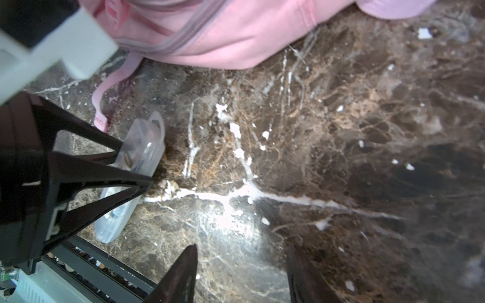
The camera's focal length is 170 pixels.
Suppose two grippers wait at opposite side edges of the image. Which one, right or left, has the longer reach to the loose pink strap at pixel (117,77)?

right

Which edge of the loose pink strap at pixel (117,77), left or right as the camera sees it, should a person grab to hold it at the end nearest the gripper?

right

